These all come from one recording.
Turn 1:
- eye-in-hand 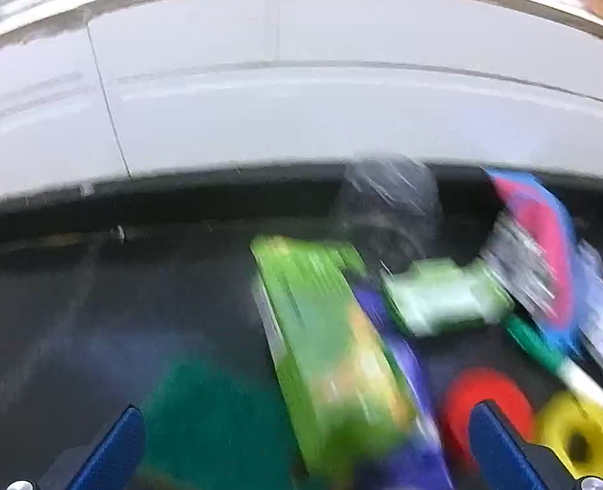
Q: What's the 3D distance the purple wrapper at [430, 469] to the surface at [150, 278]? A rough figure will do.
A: approximately 8 inches
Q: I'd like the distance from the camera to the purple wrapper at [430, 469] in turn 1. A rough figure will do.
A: approximately 6 inches
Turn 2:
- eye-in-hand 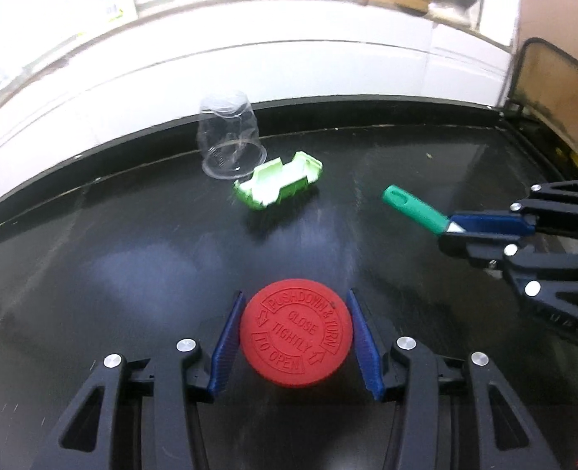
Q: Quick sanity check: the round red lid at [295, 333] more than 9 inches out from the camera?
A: nope
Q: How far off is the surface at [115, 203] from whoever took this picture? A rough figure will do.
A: approximately 9 inches
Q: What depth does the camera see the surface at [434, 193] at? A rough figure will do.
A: approximately 9 inches
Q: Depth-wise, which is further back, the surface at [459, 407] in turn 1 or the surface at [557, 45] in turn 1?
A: the surface at [557, 45] in turn 1
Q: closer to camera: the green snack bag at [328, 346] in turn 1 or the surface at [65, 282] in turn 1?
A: the green snack bag at [328, 346] in turn 1
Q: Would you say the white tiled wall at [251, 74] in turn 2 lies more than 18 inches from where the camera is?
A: nope
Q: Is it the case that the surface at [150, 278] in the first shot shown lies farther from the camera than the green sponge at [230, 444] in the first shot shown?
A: yep
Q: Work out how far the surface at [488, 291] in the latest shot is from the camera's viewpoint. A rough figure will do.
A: approximately 6 inches
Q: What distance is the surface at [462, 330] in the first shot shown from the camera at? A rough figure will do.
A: approximately 9 inches
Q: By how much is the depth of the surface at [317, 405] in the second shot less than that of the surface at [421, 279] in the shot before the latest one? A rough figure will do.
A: 4 inches
